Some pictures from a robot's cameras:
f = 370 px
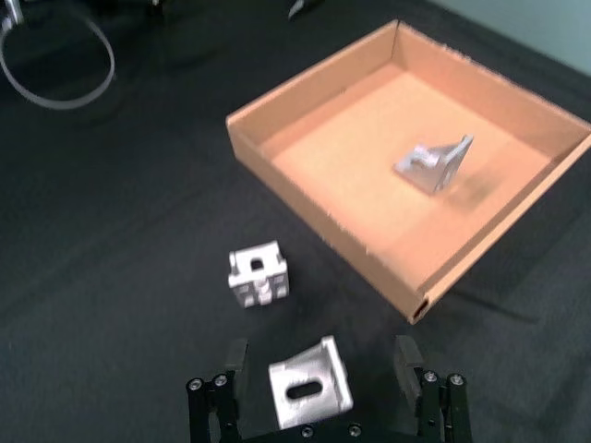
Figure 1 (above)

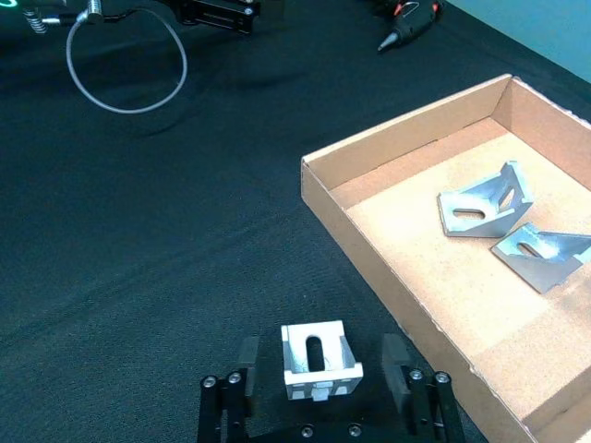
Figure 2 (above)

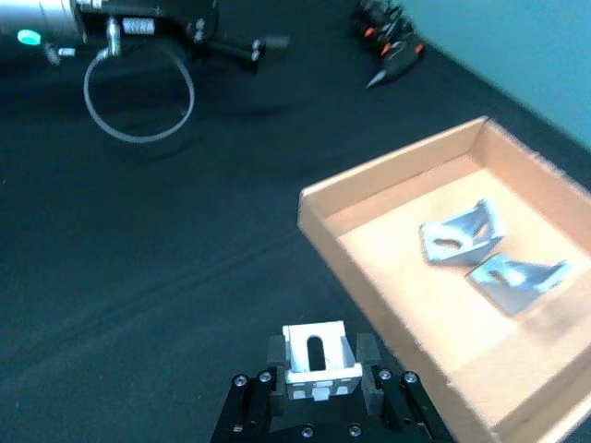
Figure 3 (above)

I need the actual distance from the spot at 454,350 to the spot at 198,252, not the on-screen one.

about 19.2 centimeters

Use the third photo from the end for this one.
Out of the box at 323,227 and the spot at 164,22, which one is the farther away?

the spot at 164,22

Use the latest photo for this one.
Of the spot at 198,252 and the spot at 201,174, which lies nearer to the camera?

the spot at 198,252

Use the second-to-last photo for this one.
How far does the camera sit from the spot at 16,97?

about 33.2 centimeters

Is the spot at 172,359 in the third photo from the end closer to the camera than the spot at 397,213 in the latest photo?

yes

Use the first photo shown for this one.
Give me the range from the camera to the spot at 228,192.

about 29.7 centimeters

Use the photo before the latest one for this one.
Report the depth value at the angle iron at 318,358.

about 20.3 centimeters

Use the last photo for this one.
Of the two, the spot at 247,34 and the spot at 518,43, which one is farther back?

the spot at 518,43

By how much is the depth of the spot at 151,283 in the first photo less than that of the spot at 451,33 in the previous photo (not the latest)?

15.5 centimeters

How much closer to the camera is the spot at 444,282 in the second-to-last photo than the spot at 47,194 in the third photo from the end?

7.2 centimeters

